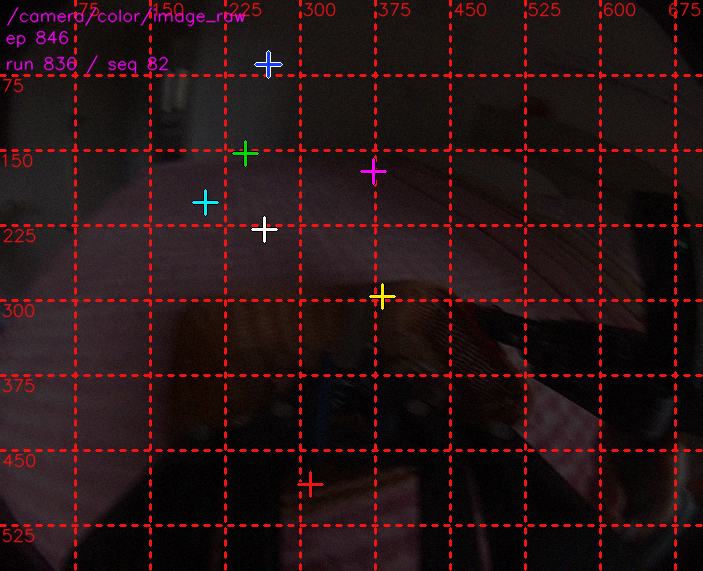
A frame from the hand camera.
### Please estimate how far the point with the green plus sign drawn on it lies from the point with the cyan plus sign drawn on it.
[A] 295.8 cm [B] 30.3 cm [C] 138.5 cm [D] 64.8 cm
[C] 138.5 cm

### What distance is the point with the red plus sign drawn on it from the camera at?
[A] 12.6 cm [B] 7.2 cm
[A] 12.6 cm

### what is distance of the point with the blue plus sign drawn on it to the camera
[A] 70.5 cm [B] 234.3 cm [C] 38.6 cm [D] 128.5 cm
[D] 128.5 cm

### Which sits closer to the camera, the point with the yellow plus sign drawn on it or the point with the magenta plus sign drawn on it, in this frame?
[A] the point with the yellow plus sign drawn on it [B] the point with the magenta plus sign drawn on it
[A] the point with the yellow plus sign drawn on it

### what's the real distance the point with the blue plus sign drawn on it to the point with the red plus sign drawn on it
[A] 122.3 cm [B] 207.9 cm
[B] 207.9 cm

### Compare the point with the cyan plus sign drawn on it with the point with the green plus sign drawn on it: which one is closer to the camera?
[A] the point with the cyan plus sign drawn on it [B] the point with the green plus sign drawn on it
[A] the point with the cyan plus sign drawn on it

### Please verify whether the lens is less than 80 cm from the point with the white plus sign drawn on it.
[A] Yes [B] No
[A] Yes

